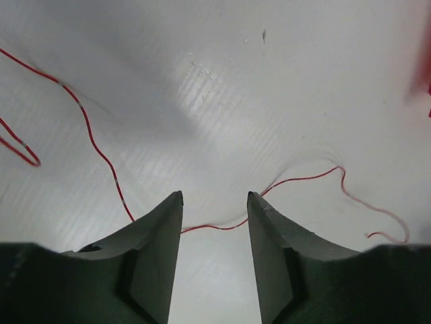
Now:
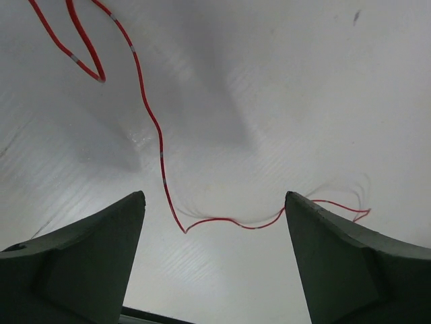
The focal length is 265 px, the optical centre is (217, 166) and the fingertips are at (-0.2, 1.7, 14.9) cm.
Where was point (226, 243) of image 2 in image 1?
[211, 247]
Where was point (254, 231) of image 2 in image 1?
[234, 230]
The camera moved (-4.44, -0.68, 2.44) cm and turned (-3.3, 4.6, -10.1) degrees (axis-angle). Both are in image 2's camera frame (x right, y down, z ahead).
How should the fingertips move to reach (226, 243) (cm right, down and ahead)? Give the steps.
In image 1: (211, 247)
Lens distortion: small
With the camera's turn undone = (211, 247) rotated by (3.3, -4.6, 10.1) degrees = (177, 227)
Shift in x = 177 - 226 = -49 px
Pixels from centre = 177 - 217 = -40 px
Depth = (focal length * move right - pixels from centre * move ahead) / shift = (265 * (-4.44) - (-40) * 2.44) / (-49) = (-1176.6 - (-97.6)) / (-49) = -1079 / (-49) = 22.0 cm
Right of the camera = (x - centre x) * depth / focal length = (226 - 217) * 22.0 / 265 = 0.7 cm
Down from the camera = (y - centre y) * depth / focal length = (243 - 166) * 22.0 / 265 = 6.4 cm
Offset = (right, down, depth) - fingertips = (0.7, 6.4, 22.0) - (-0.2, 1.7, 14.9) = (0.9, 4.7, 7.1) cm
Between the fingers? no
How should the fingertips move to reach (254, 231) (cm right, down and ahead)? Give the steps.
In image 1: (234, 230)
Lens distortion: small
With the camera's turn undone = (234, 230) rotated by (3.3, -4.6, 10.1) degrees = (203, 214)
Shift in x = 203 - 254 = -51 px
Pixels from centre = 203 - 217 = -14 px
Depth = (focal length * move right - pixels from centre * move ahead) / shift = (265 * (-4.44) - (-14) * 2.44) / (-51) = (-1176.6 - (-34.16)) / (-51) = -1142.44 / (-51) = 22.4 cm
Right of the camera = (x - centre x) * depth / focal length = (254 - 217) * 22.4 / 265 = 3.1 cm
Down from the camera = (y - centre y) * depth / focal length = (231 - 166) * 22.4 / 265 = 5.5 cm
Offset = (right, down, depth) - fingertips = (3.1, 5.5, 22.4) - (-0.2, 1.7, 14.9) = (3.3, 3.8, 7.5) cm
Between the fingers? no
